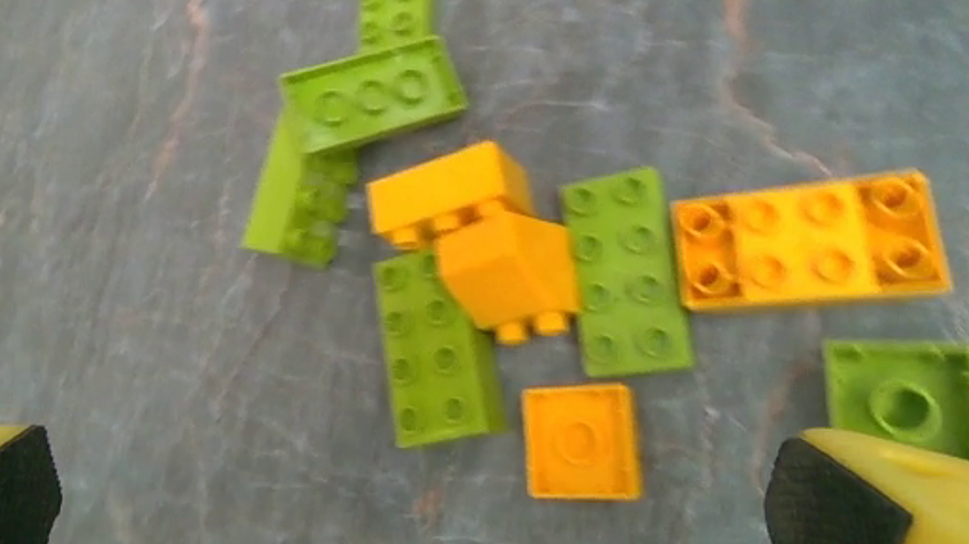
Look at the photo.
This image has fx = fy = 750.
1. left or right of the jaws: the small orange one-stud brick at (578,429)
right
2. Is the gripper going to be short of the small orange one-stud brick at (578,429) even after moving 57 millimeters in the direction it points?
yes
